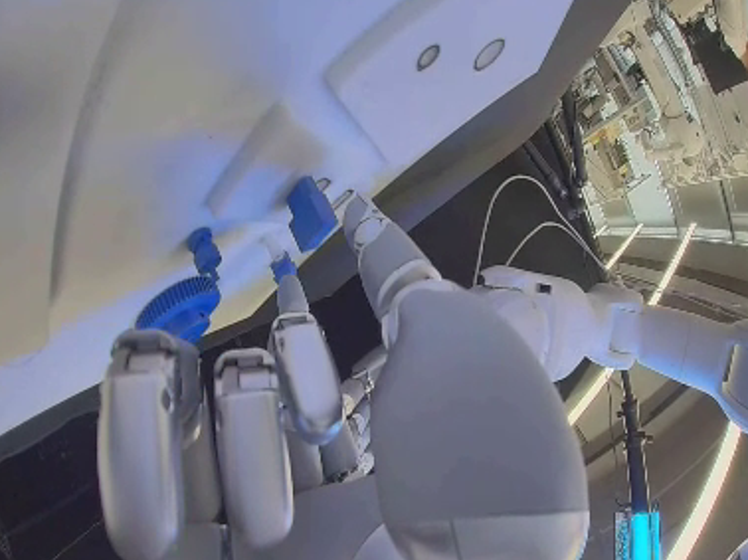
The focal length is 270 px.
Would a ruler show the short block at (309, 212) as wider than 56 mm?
No
